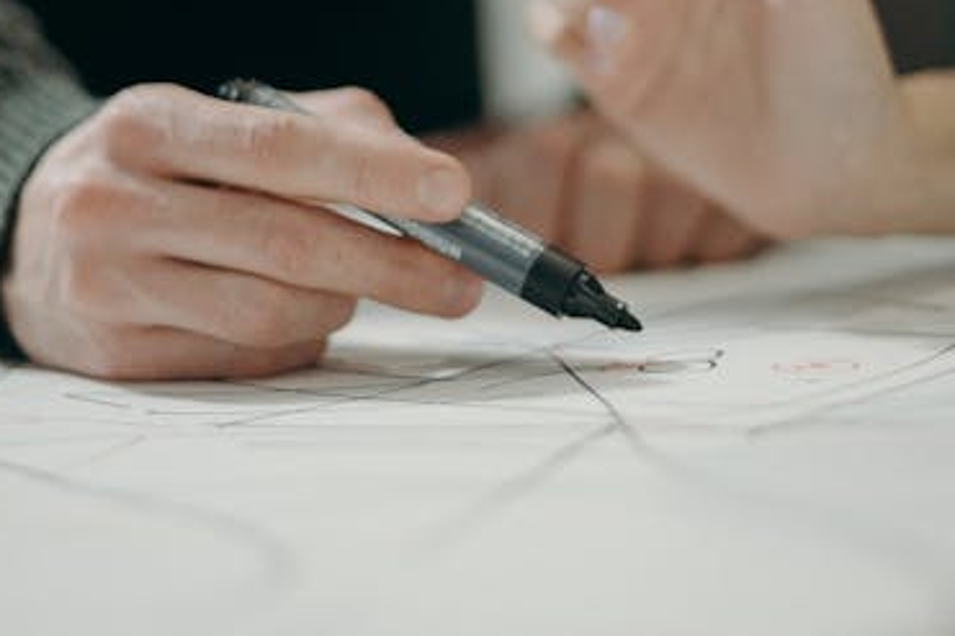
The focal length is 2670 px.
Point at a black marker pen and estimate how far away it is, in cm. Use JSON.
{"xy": [482, 243], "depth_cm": 74.2}
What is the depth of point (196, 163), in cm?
74.3
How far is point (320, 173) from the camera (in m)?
0.732
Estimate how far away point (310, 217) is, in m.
0.739
